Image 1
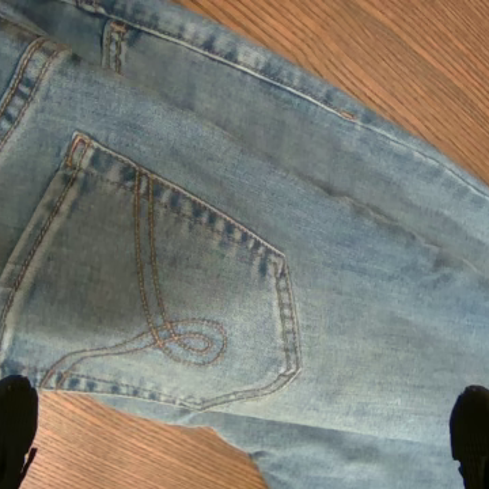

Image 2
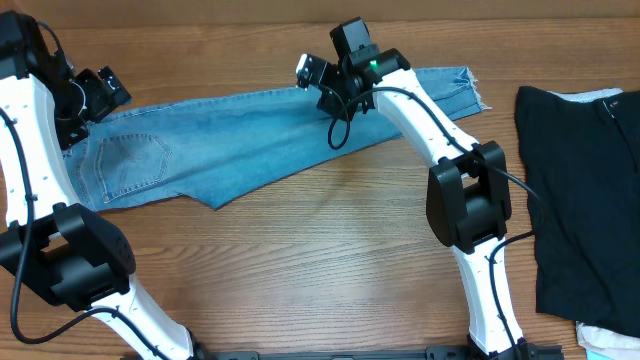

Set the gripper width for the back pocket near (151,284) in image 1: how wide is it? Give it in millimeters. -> 172
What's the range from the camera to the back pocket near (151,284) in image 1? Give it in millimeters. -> 265
